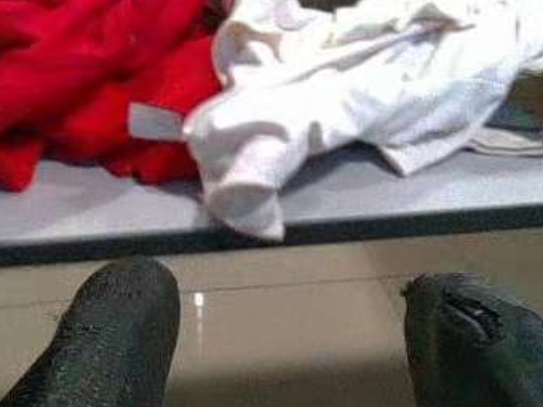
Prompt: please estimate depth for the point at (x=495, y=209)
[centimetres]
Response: 32.7 cm

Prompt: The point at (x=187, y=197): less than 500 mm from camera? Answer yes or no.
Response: yes

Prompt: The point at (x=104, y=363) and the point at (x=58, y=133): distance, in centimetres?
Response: 28.5 cm

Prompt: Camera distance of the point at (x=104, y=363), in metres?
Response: 0.067 m

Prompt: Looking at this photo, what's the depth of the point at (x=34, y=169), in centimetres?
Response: 33.0 cm

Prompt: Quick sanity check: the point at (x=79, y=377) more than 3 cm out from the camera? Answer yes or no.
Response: yes

